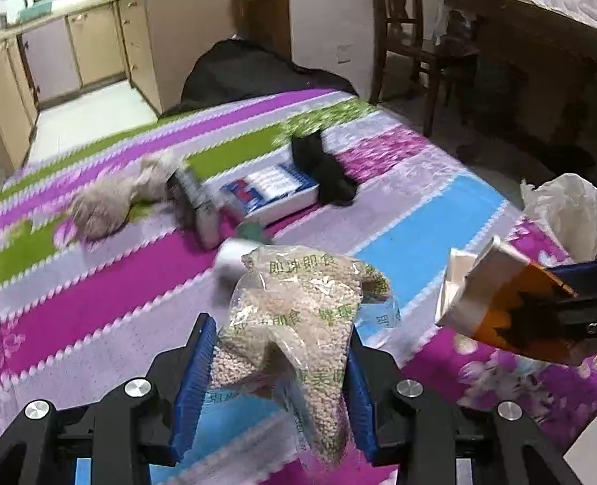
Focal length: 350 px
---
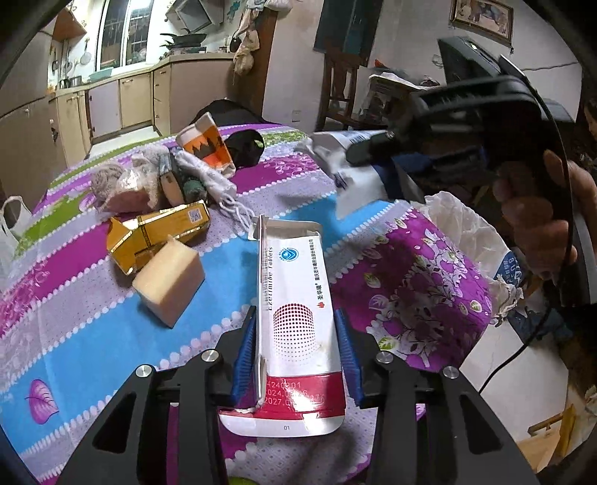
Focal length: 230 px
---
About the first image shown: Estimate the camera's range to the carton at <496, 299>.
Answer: 5.4 in
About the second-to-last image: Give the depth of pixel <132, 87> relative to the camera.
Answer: 92.7 in
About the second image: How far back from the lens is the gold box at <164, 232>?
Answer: 6.3 in
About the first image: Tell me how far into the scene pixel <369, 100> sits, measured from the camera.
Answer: 72.5 in
